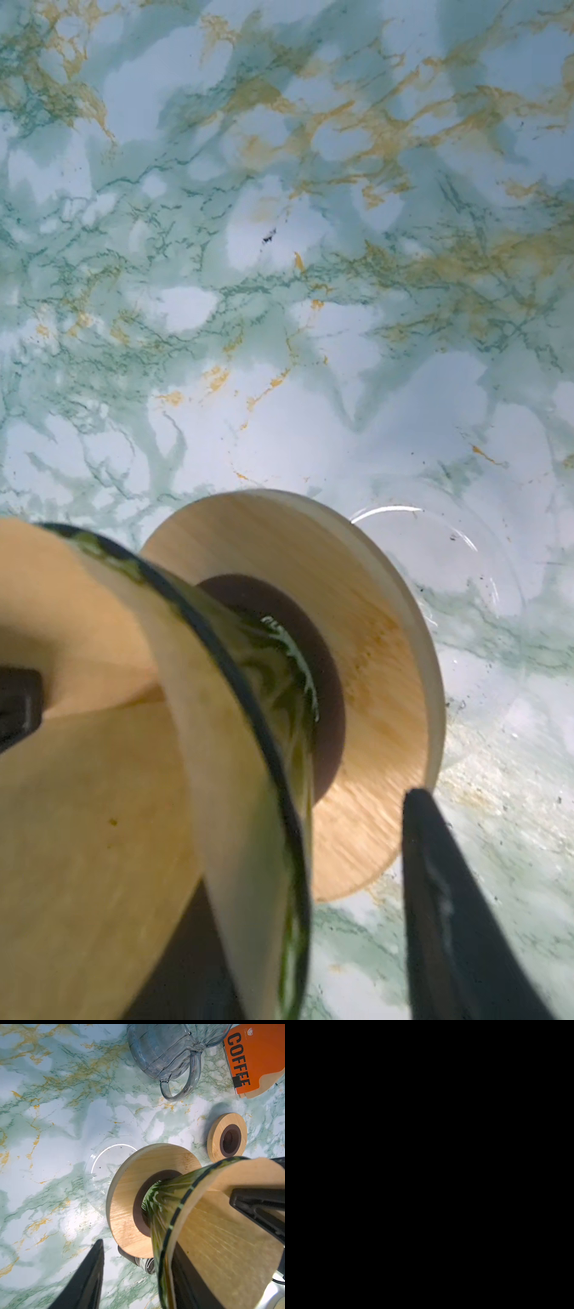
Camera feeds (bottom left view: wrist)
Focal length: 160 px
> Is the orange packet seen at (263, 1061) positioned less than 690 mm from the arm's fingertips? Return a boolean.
true
